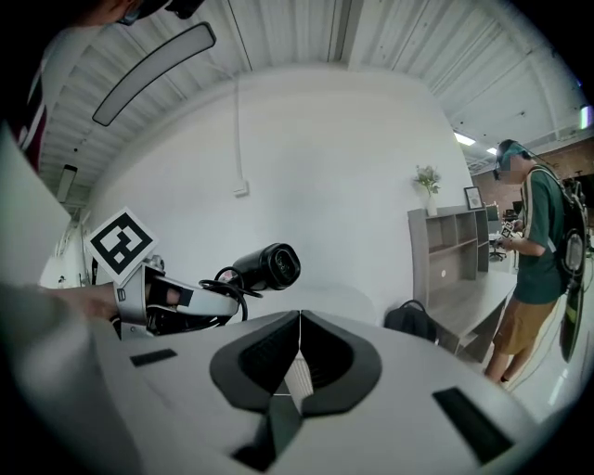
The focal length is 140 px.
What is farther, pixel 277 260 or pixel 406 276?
pixel 406 276

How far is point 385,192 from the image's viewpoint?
758 mm

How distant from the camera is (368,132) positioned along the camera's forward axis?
754 millimetres

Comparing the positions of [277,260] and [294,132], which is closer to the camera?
[277,260]

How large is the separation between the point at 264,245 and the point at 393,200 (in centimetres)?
83.1

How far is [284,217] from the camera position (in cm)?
78.9

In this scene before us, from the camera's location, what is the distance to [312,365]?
83 millimetres

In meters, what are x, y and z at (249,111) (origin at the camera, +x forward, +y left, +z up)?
(0.793, 0.363, 0.940)

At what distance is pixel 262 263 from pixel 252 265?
0.96 inches

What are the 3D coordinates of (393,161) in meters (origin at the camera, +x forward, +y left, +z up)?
(0.750, -0.621, 0.507)

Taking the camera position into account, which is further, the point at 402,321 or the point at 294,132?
the point at 294,132

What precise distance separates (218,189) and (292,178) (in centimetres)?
48.4

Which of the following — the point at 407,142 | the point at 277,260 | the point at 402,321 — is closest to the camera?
the point at 277,260

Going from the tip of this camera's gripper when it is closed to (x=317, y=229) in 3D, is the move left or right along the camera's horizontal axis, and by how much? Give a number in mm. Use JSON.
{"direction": "right", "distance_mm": 117}

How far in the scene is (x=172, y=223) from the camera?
83.6 cm

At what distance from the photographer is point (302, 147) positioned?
777 mm

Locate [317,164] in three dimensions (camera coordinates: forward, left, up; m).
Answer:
(0.774, -0.116, 0.444)

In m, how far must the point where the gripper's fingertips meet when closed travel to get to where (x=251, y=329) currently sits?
0.039

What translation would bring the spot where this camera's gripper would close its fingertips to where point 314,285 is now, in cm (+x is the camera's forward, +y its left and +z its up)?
(68.0, -9.8, -21.5)

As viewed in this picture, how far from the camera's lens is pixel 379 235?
2.509ft

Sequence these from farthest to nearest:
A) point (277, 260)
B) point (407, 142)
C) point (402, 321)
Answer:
1. point (407, 142)
2. point (402, 321)
3. point (277, 260)

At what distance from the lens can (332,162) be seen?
30.32 inches

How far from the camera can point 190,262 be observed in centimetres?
82.7

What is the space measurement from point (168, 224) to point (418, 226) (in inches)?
67.00

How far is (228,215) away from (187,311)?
0.784 m

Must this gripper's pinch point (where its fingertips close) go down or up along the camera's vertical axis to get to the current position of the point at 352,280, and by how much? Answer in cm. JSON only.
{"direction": "down", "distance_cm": 19.2}

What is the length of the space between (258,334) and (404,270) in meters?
0.992
